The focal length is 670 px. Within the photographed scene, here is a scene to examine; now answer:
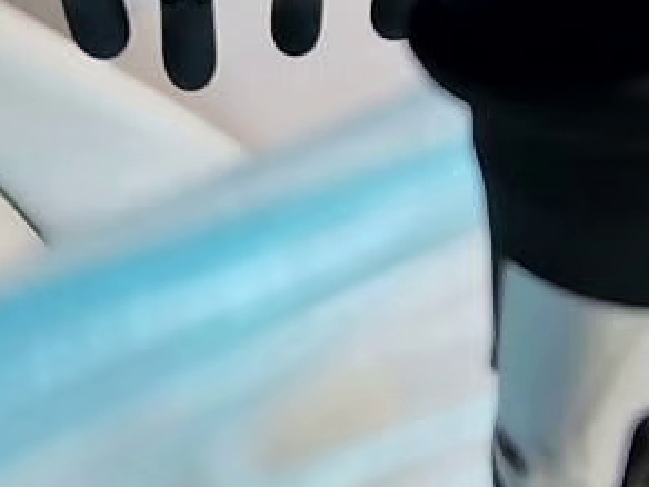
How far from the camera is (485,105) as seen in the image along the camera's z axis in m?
0.060

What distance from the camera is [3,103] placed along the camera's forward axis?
26.89 inches

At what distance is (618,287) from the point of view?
0.215 ft

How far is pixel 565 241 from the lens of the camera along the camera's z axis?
6.5cm

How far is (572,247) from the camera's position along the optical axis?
2.53 inches

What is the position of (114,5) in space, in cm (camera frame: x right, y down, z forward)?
(-5.3, -6.0, 16.1)

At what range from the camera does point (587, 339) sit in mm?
70

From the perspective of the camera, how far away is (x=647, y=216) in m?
0.059

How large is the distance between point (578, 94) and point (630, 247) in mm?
16

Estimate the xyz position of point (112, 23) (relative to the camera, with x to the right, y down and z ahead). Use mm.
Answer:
(-54, -57, 164)

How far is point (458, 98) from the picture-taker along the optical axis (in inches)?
2.51

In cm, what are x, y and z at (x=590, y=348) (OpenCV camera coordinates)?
(2.8, 1.1, 7.6)

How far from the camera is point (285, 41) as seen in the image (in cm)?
20.3
